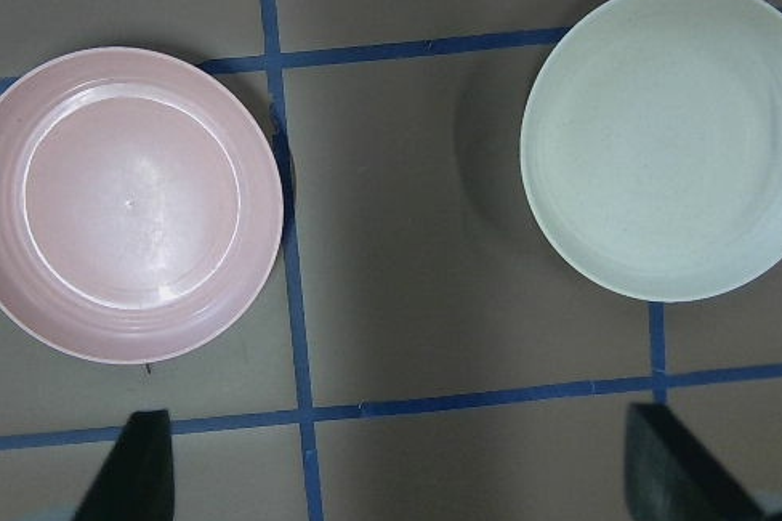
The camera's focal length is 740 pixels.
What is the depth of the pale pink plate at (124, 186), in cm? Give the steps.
True size ≈ 20.5 cm
Edges: (120, 48), (120, 363)
Apparent size = 363 − 48 = 315 px
Depth = focal length × true size / apparent size = 740 × 20.5 / 315 = 48.2 cm
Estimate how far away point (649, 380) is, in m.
0.510
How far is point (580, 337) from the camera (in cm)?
50.5
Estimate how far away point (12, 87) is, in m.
0.458
